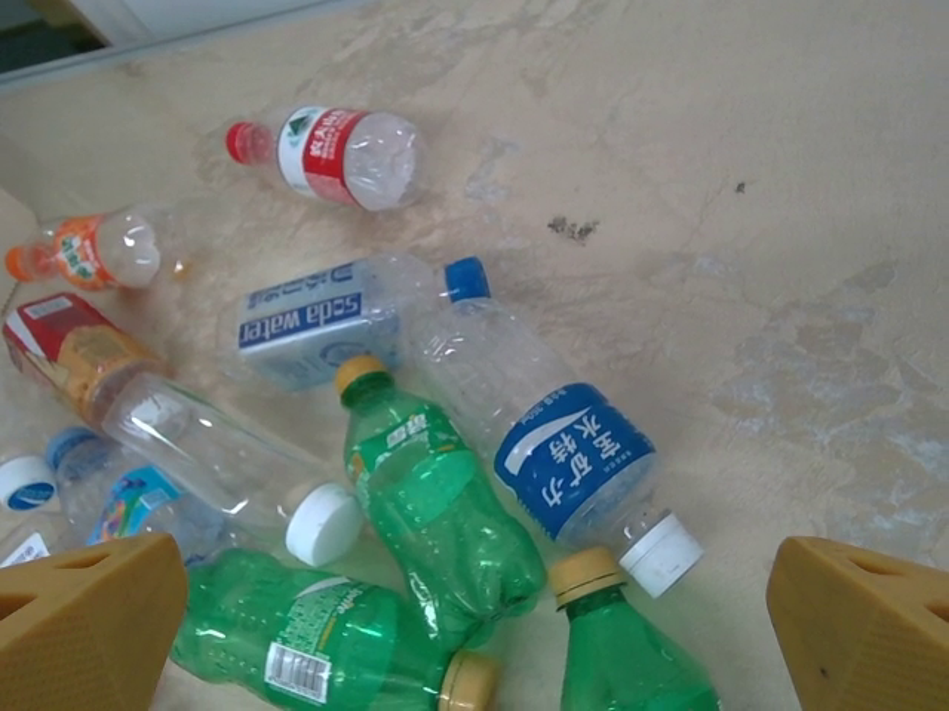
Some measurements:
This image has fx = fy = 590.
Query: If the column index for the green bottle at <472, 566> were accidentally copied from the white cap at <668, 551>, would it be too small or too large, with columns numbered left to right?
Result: too large
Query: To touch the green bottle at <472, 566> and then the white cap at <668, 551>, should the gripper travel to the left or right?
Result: right
